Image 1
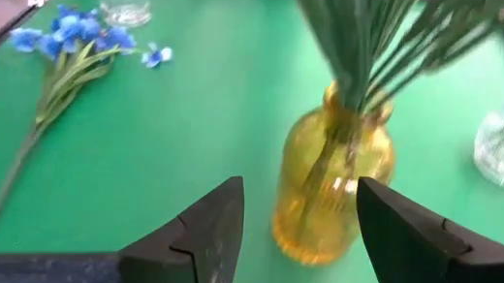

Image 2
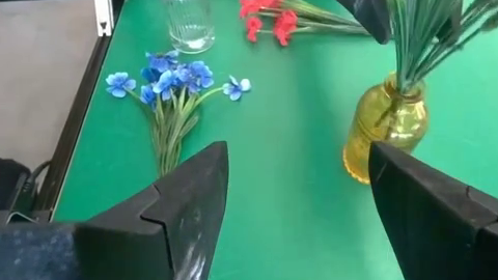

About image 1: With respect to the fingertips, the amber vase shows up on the right side of the frame.
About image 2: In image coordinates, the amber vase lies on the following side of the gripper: right.
